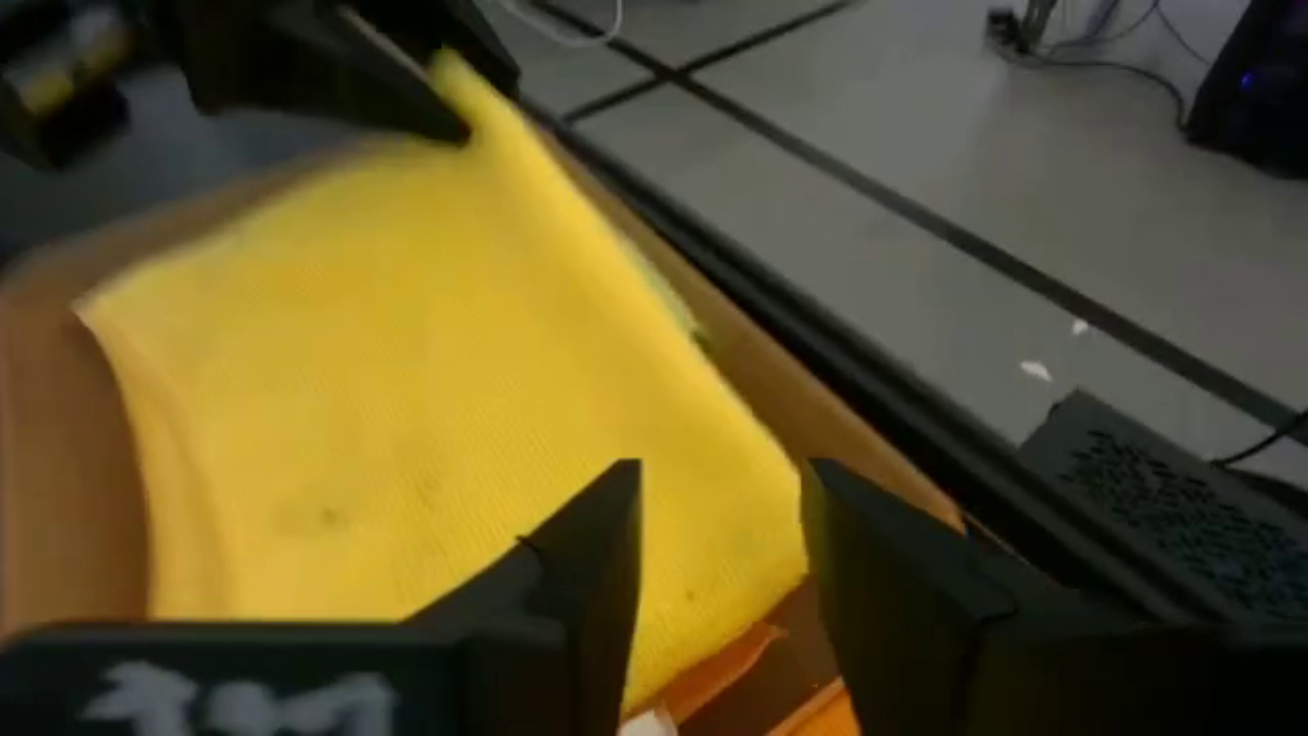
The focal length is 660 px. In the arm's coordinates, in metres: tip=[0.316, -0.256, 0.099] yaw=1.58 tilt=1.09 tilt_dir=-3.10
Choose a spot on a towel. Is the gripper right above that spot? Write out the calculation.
Towel: at (409, 409)
Going straight down, the gripper lands at: (718, 611)
Offset right in the image: about -0.088 m
Offset up in the image: about 0.064 m
Image right, in the arm's axes = (cos(yaw), sin(yaw)) = (cos(1.58), sin(1.58)) = (-0.009, 1.000)
Image up, in the arm's axes = (-sin(yaw), cos(yaw)) = (-1.000, -0.009)
Move = offset right * image right + offset up * image up = -0.088 * (-0.009, 1.000) + 0.064 * (-1.000, -0.009) = (-0.063, -0.089) m
Target = tip + move = (0.316, -0.256) + (-0.063, -0.089) = (0.253, -0.345) m
Length of the move = sqrt((-0.063)^2 + (-0.089)^2) = 0.109 m
Lined up (within 0.02 m)? 0.109 >= 0.02, so no
